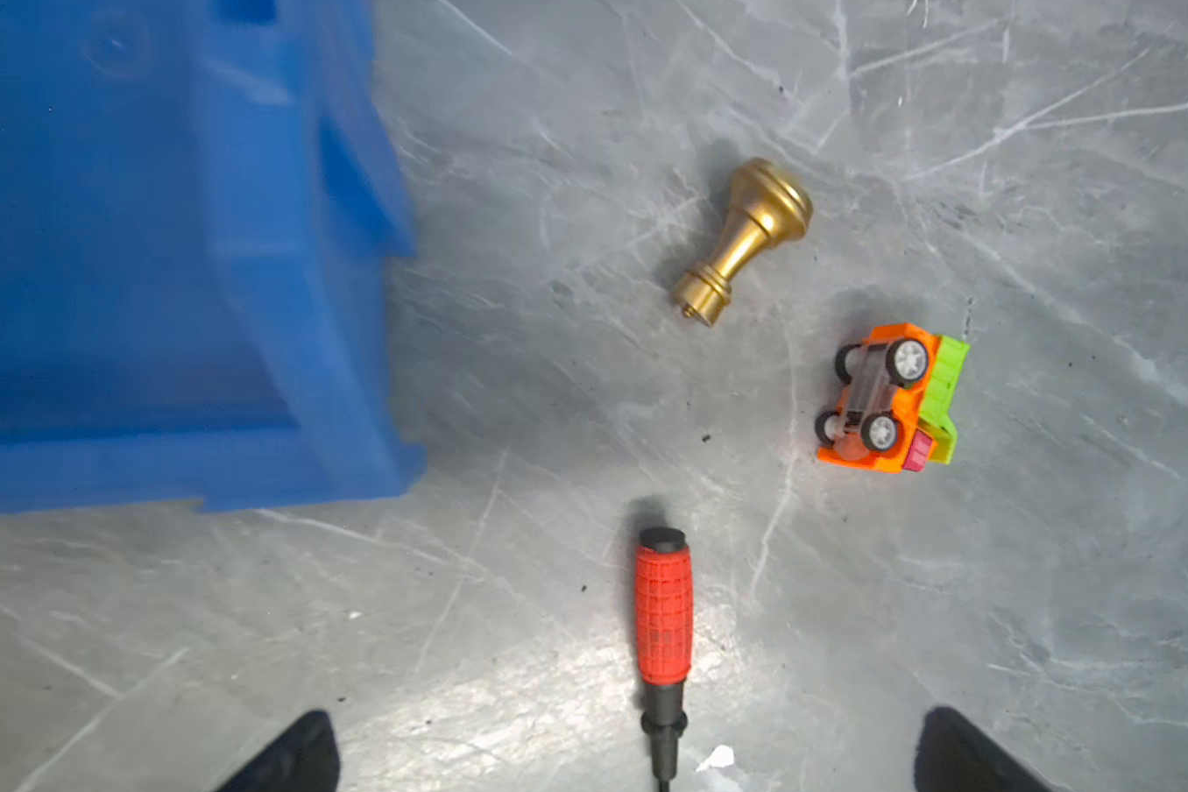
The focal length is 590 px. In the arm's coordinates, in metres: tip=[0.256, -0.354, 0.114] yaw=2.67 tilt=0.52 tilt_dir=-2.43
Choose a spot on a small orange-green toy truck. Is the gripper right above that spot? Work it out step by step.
Small orange-green toy truck: at (888, 430)
Going straight down, the gripper lands at: (563, 577)
Gap right in the picture ≈ 0.099 m
Gap up in the picture ≈ 0.046 m
Picture right, in the arm's axes = (cos(yaw), sin(yaw)) = (cos(2.67), sin(2.67)) = (-0.891, 0.454)
Picture up, in the arm's axes = (-sin(yaw), cos(yaw)) = (-0.454, -0.891)
Move = gap right × picture right + gap up × picture up = 0.099 × (-0.891, 0.454) + 0.046 × (-0.454, -0.891) = (-0.109, 0.004) m
Target = tip + move = (0.256, -0.354) + (-0.109, 0.004) = (0.147, -0.350) m
Distance to move = √((-0.109)² + 0.004²) = 0.109 m
Lined up (within 0.02 m)? 0.109 ≥ 0.02, so no
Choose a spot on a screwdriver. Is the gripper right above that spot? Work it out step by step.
Screwdriver: at (661, 558)
Going straight down, the gripper lands at: (563, 577)
Gap right in the picture ≈ 0.028 m
Gap up in the picture ≈ 0.009 m
Picture right, in the arm's axes = (cos(yaw), sin(yaw)) = (cos(2.67), sin(2.67)) = (-0.891, 0.454)
Picture up, in the arm's axes = (-sin(yaw), cos(yaw)) = (-0.454, -0.891)
Move = gap right × picture right + gap up × picture up = 0.028 × (-0.891, 0.454) + 0.009 × (-0.454, -0.891) = (-0.029, 0.005) m
Target = tip + move = (0.256, -0.354) + (-0.029, 0.005) = (0.227, -0.349) m
Distance to move = √((-0.029)² + 0.005²) = 0.029 m
Lined up (within 0.02 m)? 0.029 ≥ 0.02, so no
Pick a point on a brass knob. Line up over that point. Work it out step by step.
Brass knob: at (771, 208)
Going straight down, the gripper lands at: (563, 577)
Gap right in the picture ≈ 0.061 m
Gap up in the picture ≈ 0.110 m
Picture right, in the arm's axes = (cos(yaw), sin(yaw)) = (cos(2.67), sin(2.67)) = (-0.891, 0.454)
Picture up, in the arm's axes = (-sin(yaw), cos(yaw)) = (-0.454, -0.891)
Move = gap right × picture right + gap up × picture up = 0.061 × (-0.891, 0.454) + 0.110 × (-0.454, -0.891) = (-0.104, -0.070) m
Target = tip + move = (0.256, -0.354) + (-0.104, -0.070) = (0.152, -0.424) m
Distance to move = √((-0.104)² + (-0.070)²) = 0.125 m
Lined up before moving (within 0.02 m)? 0.125 ≥ 0.02, so no
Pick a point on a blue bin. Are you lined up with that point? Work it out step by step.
Blue bin: at (111, 215)
Going straight down, the gripper lands at: (563, 577)
Gap right in the picture ≈ -0.126 m
Gap up in the picture ≈ 0.103 m
Picture right, in the arm's axes = (cos(yaw), sin(yaw)) = (cos(2.67), sin(2.67)) = (-0.891, 0.454)
Picture up, in the arm's axes = (-sin(yaw), cos(yaw)) = (-0.454, -0.891)
Move = gap right × picture right + gap up × picture up = -0.126 × (-0.891, 0.454) + 0.103 × (-0.454, -0.891) = (0.066, -0.149) m
Target = tip + move = (0.256, -0.354) + (0.066, -0.149) = (0.322, -0.503) m
Distance to move = √(0.066² + (-0.149)²) = 0.163 m
Lined up (within 0.02 m)? 0.163 ≥ 0.02, so no
